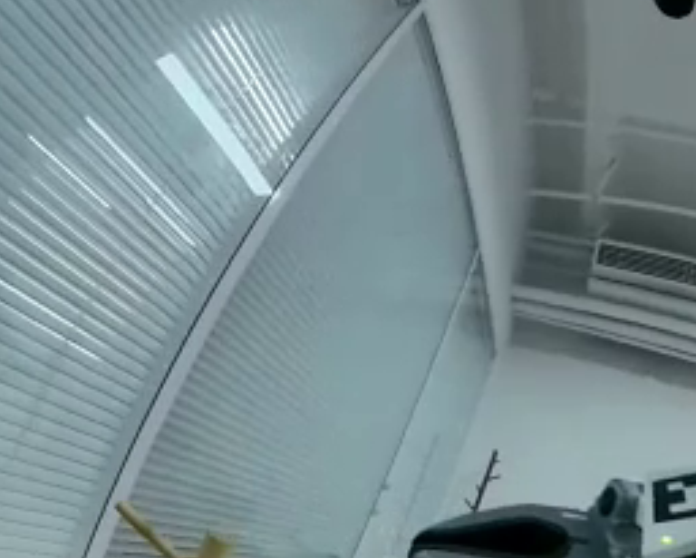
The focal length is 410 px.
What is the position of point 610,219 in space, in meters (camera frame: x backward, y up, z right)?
(-2.567, 0.487, 1.733)

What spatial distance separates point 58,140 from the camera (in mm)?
487

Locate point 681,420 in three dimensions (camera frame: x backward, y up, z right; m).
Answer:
(-2.111, -0.777, 2.186)

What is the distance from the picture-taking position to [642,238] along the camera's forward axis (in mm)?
2526

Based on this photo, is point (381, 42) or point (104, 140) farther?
point (381, 42)

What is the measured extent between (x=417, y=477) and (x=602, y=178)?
2020 millimetres

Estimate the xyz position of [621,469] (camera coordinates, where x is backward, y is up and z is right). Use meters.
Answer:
(-2.048, -1.078, 1.716)

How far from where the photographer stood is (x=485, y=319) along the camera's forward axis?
7.397 feet

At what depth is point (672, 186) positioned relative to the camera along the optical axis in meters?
2.150

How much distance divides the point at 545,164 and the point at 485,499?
2145 millimetres

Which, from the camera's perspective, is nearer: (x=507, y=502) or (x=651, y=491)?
(x=651, y=491)

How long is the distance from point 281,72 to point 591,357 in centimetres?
268.0

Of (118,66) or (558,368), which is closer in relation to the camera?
(118,66)

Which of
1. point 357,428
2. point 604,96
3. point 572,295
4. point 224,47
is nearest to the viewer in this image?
point 224,47

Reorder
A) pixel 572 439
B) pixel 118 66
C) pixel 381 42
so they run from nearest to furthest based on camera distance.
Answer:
pixel 118 66 < pixel 381 42 < pixel 572 439

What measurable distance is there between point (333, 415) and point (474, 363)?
136.8 cm

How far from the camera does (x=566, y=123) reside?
2.160 metres

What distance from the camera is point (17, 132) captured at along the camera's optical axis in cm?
44.1

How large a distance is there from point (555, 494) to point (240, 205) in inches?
94.77

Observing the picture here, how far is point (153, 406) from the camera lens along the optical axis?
594mm

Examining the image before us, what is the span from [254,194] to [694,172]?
99.17 inches

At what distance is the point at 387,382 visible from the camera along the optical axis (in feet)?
4.339

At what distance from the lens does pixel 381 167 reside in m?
1.143
